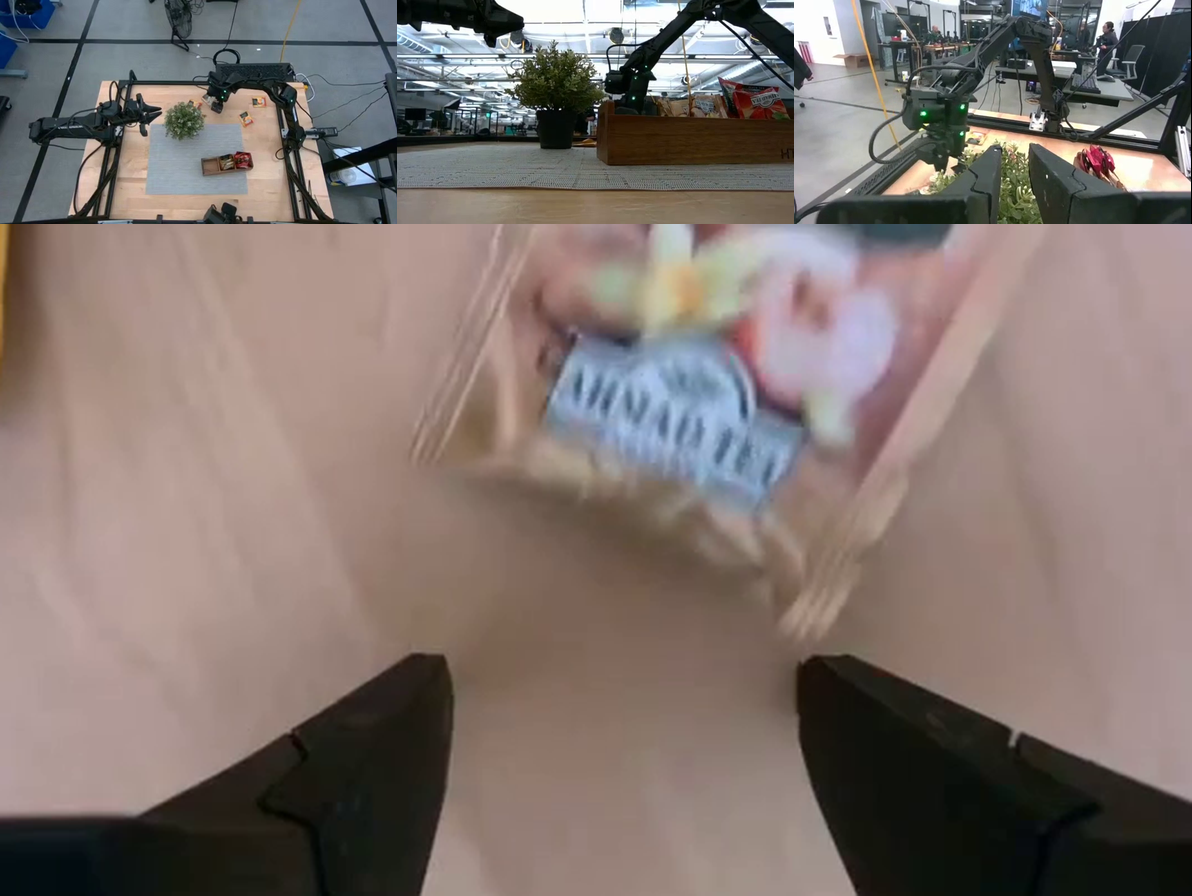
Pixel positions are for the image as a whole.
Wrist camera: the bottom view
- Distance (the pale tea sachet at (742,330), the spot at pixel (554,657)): 5.2 centimeters
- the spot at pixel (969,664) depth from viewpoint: 10.8 centimeters
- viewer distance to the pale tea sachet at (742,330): 9.4 centimeters
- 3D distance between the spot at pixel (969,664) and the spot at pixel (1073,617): 1.5 centimeters
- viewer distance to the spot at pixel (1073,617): 10.6 centimeters
